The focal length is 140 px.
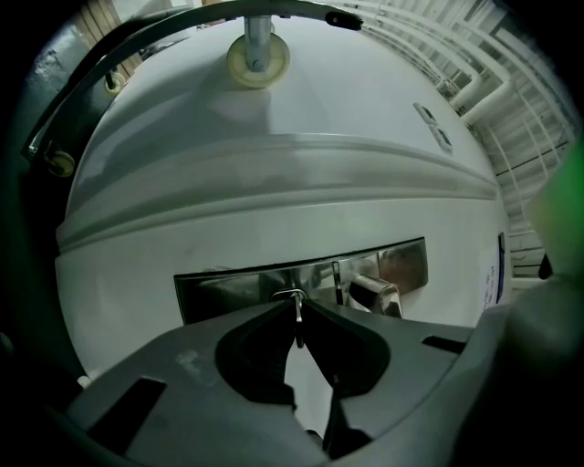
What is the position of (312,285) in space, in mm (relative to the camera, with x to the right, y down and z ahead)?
(18, 50, 127)

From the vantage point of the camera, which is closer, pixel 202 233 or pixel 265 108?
pixel 202 233

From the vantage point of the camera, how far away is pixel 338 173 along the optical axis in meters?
0.17

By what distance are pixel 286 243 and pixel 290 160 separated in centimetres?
10.5

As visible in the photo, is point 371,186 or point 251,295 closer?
point 251,295

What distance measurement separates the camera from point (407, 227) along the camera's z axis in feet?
0.50

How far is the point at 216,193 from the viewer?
146 mm

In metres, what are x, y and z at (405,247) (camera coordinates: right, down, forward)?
(0.139, 0.019, 0.143)

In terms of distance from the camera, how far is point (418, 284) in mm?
141

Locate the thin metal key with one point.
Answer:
[297,316]

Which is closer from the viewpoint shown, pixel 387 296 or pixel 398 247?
pixel 387 296

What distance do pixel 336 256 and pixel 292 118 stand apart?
0.23 meters

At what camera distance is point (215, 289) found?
12.2 centimetres

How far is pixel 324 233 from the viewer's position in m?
0.14

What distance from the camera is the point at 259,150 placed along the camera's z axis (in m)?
0.16

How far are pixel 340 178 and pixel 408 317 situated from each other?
216mm

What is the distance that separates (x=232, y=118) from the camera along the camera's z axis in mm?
188

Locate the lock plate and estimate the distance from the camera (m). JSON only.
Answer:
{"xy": [275, 283], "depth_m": 0.126}

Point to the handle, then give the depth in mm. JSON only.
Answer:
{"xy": [375, 295], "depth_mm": 93}

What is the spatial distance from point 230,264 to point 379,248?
0.16m
